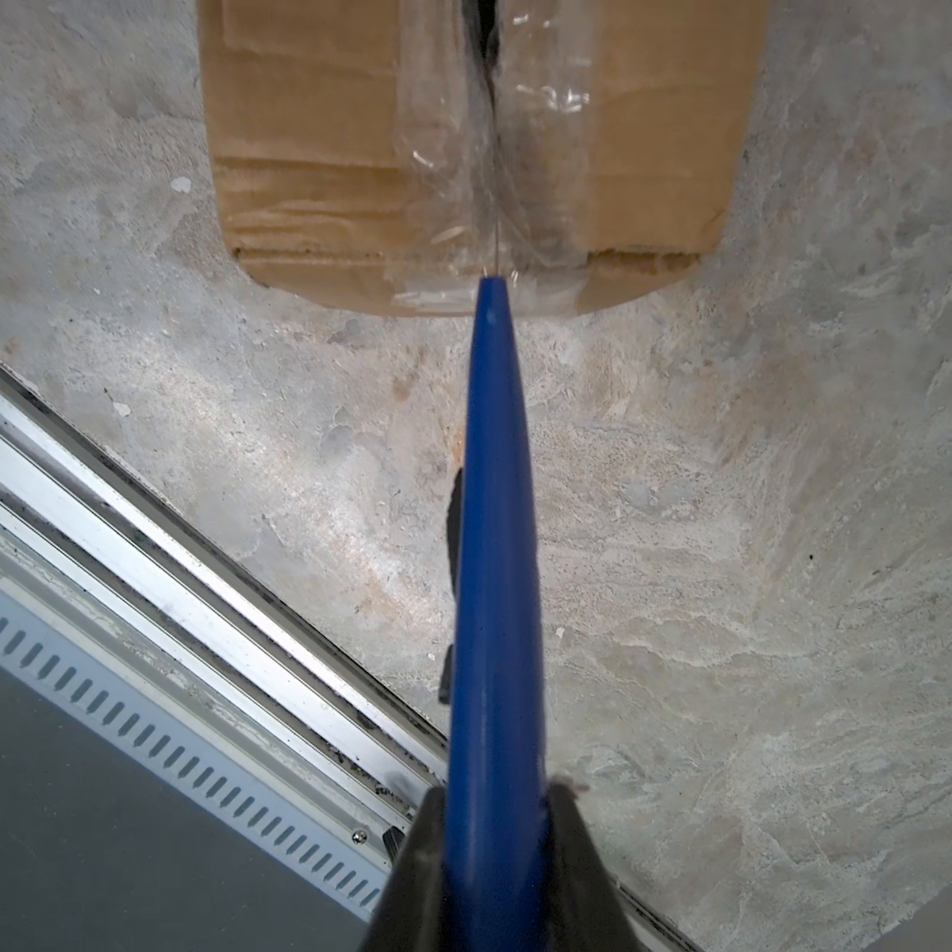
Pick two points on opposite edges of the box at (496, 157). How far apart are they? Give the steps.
Actual size ≈ 12.8 cm
Opposite edges: (211, 157), (737, 157)
Size in pixels = 737 - 211 = 526 px
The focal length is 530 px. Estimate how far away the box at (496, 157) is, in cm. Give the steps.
Depth = focal length * actual size / size in pixels = 530 * 12.8 / 526 = 12.9 cm
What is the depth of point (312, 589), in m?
0.320
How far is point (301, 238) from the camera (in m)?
0.135
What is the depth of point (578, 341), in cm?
29.2
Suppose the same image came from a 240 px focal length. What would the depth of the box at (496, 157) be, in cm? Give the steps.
Depth = focal length * actual size / size in pixels = 240 * 12.8 / 526 = 5.8 cm
